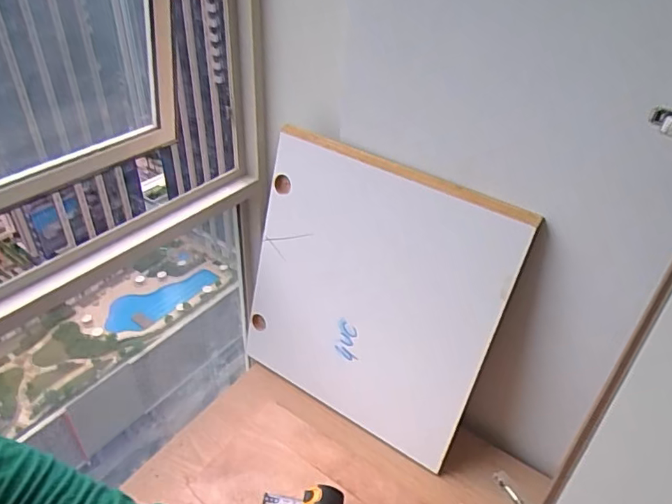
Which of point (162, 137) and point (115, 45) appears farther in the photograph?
point (162, 137)

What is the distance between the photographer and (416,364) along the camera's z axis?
0.823 m

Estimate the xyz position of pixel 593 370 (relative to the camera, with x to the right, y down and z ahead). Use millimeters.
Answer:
(379, 174, 757)

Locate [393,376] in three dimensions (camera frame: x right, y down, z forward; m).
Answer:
(0.096, 0.207, 0.858)

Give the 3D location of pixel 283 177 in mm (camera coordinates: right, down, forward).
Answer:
(-92, -131, 896)

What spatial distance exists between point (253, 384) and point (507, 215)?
0.598m

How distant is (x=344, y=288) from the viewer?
2.886ft

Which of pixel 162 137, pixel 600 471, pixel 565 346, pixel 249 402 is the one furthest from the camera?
pixel 162 137

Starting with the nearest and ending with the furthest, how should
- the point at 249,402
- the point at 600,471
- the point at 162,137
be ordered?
1. the point at 600,471
2. the point at 249,402
3. the point at 162,137

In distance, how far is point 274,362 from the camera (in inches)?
39.98

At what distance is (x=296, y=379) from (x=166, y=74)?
0.627 meters

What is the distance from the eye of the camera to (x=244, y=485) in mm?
844

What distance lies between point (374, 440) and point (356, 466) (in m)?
0.059

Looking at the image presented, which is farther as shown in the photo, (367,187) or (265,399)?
(265,399)

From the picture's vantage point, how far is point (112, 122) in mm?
1060

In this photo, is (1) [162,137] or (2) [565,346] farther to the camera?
(1) [162,137]

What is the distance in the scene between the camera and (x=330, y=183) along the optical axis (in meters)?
0.837

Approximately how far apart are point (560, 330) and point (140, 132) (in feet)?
2.853

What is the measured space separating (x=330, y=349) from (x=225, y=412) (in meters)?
0.231

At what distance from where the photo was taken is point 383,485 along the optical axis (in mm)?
849

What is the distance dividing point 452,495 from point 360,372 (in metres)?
0.247

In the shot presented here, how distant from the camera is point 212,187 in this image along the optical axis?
3.245 feet

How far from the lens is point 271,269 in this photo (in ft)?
3.181
